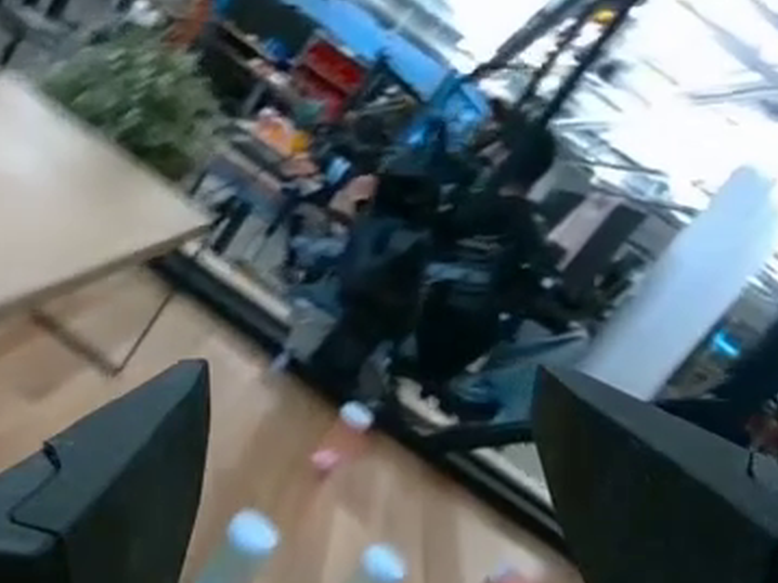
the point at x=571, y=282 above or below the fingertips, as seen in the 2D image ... above
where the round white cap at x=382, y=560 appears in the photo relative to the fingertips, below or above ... below
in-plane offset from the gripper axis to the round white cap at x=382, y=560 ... right: 1.0 in, down: 9.8 in
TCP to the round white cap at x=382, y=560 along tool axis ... 9.5 in
